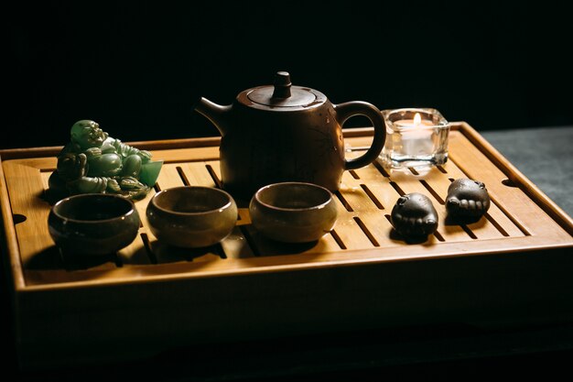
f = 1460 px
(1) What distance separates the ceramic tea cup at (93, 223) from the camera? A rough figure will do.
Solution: It's roughly 42 in from the lens.
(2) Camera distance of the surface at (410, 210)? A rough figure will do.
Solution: I'd say 44 in.
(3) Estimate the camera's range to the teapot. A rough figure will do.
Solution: It's 46 in away.
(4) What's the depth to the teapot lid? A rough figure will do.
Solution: That's 47 in.
